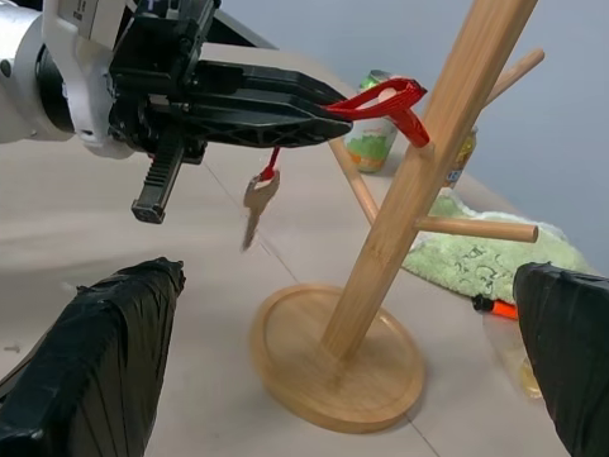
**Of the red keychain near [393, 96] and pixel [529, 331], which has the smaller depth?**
pixel [529, 331]

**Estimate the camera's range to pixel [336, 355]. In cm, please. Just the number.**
35.3

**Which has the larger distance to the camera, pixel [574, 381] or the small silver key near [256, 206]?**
small silver key near [256, 206]

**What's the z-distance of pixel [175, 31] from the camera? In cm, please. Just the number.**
20.5

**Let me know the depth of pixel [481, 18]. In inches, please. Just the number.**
8.7

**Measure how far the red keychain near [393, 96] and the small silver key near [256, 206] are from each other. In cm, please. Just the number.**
10.8

